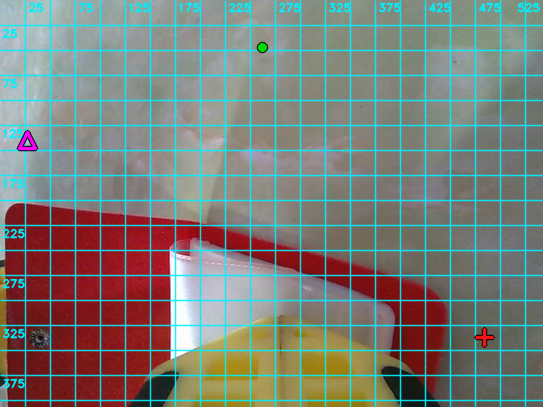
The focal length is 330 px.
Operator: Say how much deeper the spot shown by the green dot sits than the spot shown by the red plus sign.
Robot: Roughly 3.2 cm.
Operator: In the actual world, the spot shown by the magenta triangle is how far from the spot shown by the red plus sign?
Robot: Best guess: 27.4 cm.
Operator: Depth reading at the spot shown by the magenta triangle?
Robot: Roughly 22.4 cm.
